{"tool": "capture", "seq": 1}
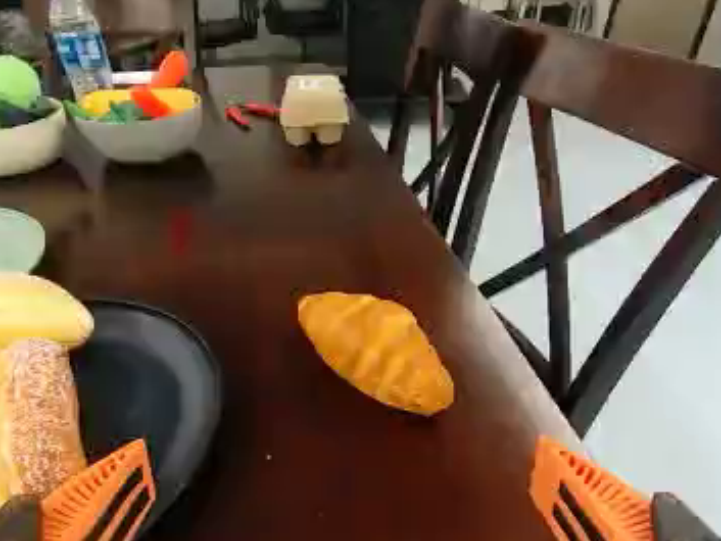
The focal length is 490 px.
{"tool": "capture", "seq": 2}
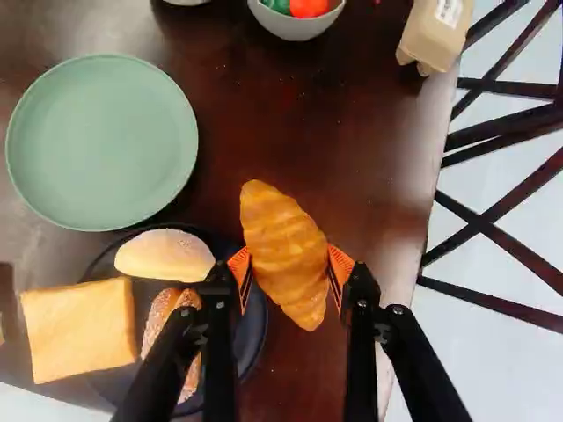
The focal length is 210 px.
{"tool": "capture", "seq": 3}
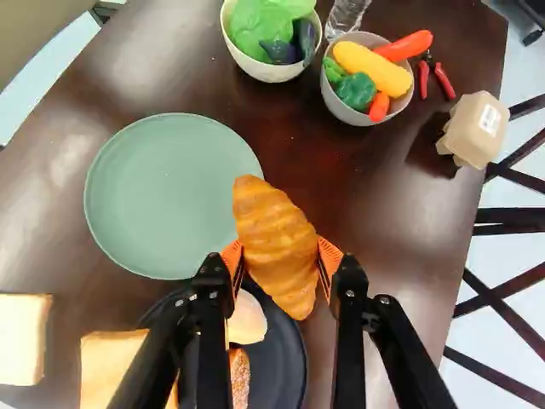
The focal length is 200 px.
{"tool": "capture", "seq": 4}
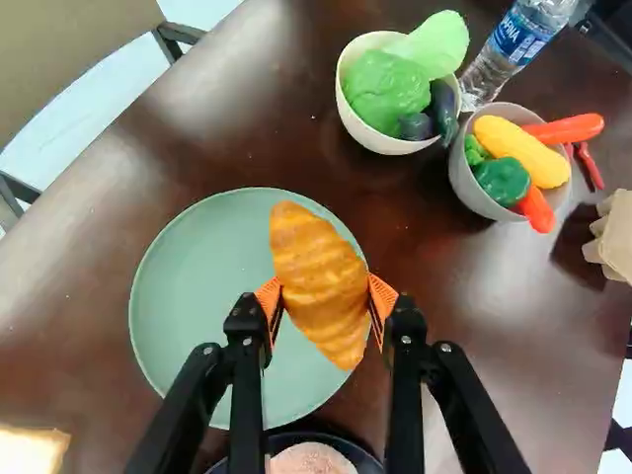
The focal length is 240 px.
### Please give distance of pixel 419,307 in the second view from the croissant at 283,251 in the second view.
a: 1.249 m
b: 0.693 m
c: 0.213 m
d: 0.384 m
a

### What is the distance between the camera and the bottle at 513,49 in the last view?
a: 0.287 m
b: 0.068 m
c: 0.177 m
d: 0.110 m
a

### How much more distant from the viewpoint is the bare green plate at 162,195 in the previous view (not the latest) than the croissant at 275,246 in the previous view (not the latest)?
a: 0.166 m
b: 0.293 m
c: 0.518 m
a

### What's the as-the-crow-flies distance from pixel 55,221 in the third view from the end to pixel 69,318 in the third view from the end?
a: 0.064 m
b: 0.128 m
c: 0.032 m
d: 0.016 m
b

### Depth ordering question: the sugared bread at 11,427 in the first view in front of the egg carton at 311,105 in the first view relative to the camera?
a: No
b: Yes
b

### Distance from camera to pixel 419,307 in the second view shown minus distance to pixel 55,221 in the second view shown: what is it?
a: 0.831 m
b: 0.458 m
a

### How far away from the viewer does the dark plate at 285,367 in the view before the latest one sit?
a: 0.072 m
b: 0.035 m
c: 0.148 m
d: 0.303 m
d

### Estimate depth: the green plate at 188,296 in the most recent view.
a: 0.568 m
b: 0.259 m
b

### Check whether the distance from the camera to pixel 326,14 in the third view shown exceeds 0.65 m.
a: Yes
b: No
b

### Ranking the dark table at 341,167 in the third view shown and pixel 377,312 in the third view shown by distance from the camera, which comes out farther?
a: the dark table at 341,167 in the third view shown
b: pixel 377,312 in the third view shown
a

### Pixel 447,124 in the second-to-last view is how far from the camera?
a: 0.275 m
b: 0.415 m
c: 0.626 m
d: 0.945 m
b

